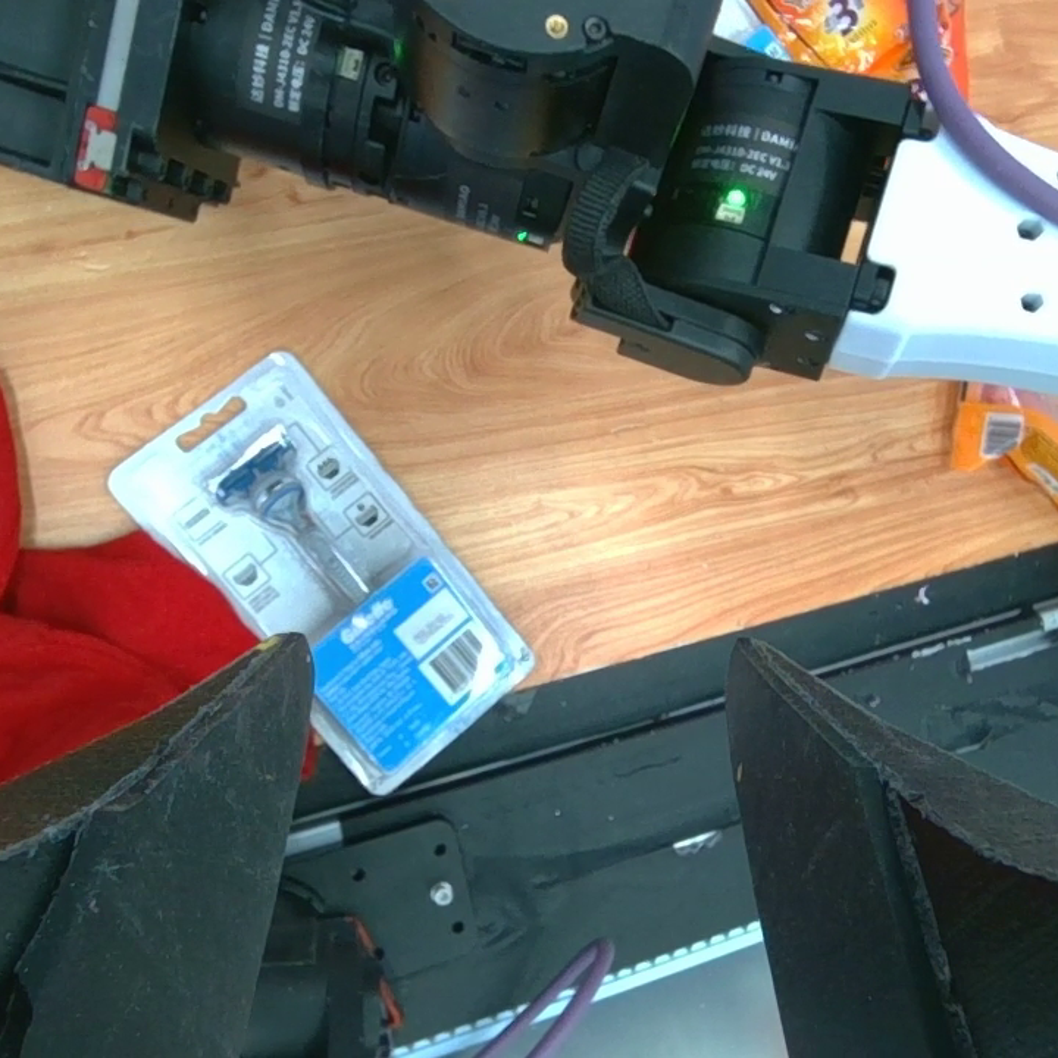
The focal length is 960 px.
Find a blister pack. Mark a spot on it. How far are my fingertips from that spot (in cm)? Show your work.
Where the fingertips would meet: at (520, 660), depth ≈ 14.9 cm
Blister pack: at (259, 490), depth ≈ 43.8 cm
Ahead = object depth − fingertip depth = 43.8 − 14.9 = 28.9 cm
Right of the fingertips ≈ -12.1 cm
Down from the fingertips ≈ -4.1 cm
Straight-line distance = √(ahead² + right² + down²) = √(28.9² + (-12.1)² + (-4.1)²) = 31.6 cm
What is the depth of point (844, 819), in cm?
9.4
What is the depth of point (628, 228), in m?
0.245
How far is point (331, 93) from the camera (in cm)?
24.6
